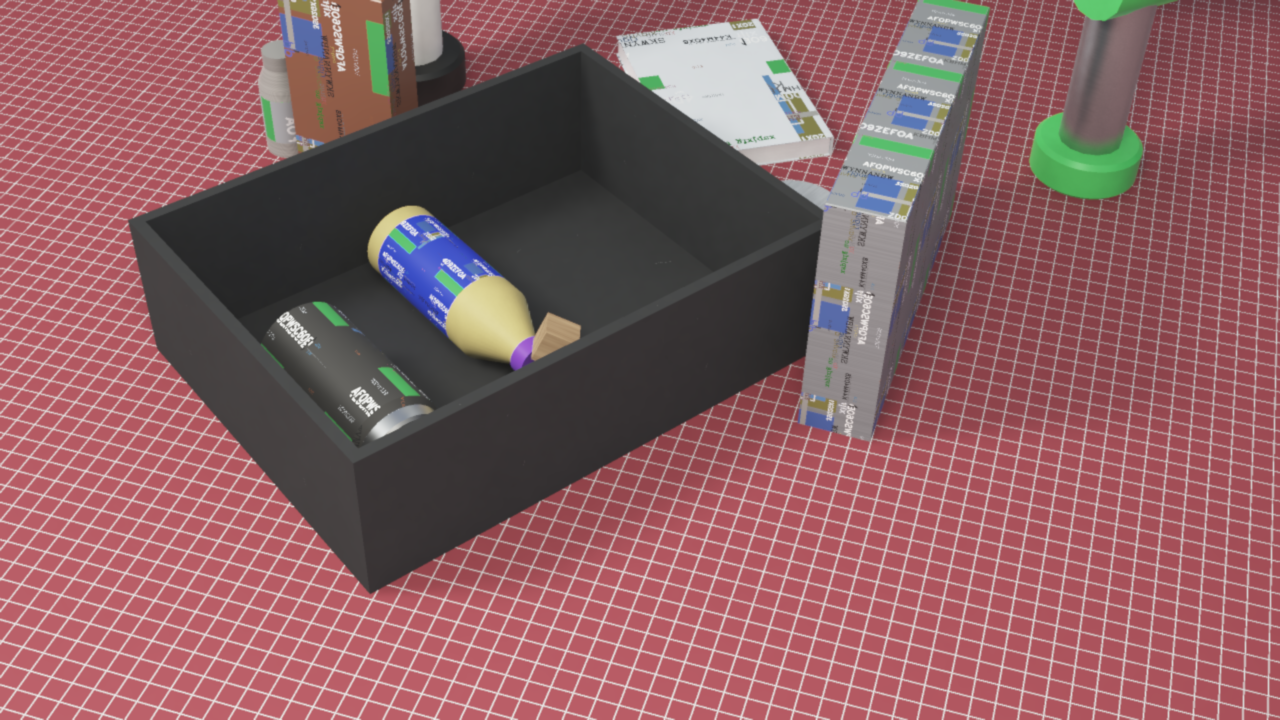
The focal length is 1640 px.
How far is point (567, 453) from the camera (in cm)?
111.4
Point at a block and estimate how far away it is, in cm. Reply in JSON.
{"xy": [553, 335], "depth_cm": 114.0}
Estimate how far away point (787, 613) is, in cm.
105.6
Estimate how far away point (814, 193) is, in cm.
133.9
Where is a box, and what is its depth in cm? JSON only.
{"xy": [889, 217], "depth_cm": 104.7}
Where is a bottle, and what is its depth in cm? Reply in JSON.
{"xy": [453, 287], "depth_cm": 120.0}
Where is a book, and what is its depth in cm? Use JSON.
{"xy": [730, 88], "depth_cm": 148.2}
